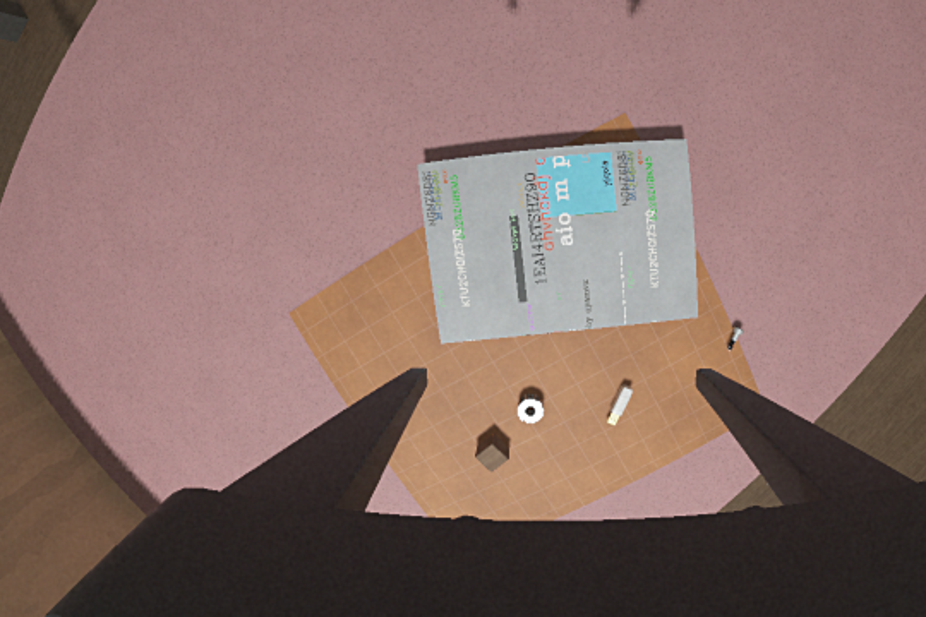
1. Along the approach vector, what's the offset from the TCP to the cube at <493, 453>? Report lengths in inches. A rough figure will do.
It's 12 inches.
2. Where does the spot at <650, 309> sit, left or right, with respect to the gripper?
It's right for the spot at <650, 309>.
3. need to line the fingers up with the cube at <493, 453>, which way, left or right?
Easy: left.
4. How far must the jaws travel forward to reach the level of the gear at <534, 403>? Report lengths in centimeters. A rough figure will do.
30 centimeters or so.
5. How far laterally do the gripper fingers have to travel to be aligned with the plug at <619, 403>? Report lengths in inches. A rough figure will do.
Best guess: 3 inches right.
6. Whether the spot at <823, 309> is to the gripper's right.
yep
